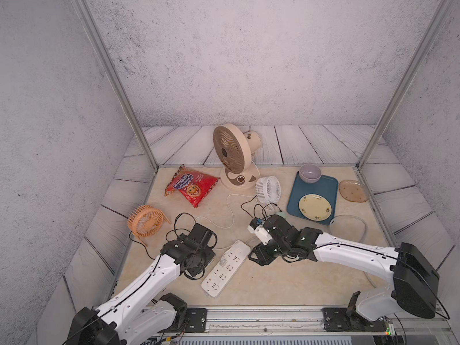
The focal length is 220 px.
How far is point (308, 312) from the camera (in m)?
0.771
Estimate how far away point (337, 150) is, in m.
1.199
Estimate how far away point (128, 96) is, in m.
0.955
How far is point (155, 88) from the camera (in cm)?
93.6
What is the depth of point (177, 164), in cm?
126.5
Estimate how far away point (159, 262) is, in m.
0.531
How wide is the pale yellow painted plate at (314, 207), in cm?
15.6
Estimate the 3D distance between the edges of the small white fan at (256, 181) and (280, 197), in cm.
14.1
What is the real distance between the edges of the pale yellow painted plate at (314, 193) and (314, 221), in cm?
14.4
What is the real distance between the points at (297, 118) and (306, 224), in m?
0.504
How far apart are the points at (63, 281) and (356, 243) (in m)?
0.828
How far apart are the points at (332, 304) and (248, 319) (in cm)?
30.3
